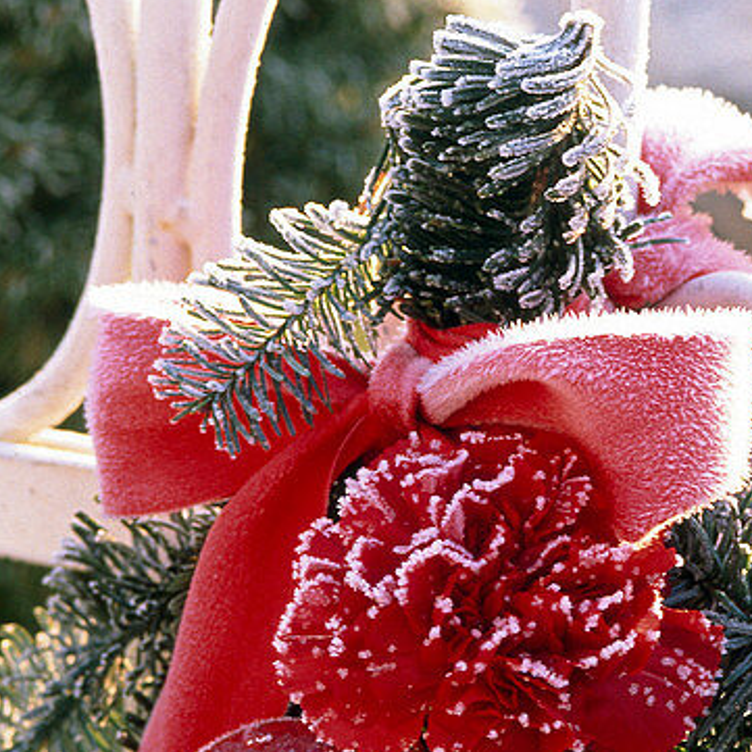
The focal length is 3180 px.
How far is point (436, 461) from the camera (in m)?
0.562
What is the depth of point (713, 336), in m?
0.545
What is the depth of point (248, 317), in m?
0.570
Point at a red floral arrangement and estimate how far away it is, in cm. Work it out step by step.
Pixel: (492, 628)
Edges: (303, 536), (692, 723)
Apparent size = √((692 − 303)² + (723 − 536)²) = 432 px
Actual size ≈ 7.5 cm
Depth = focal length × actual size ÷ apparent size = 3180 × 7.5 ÷ 432 = 55.2 cm
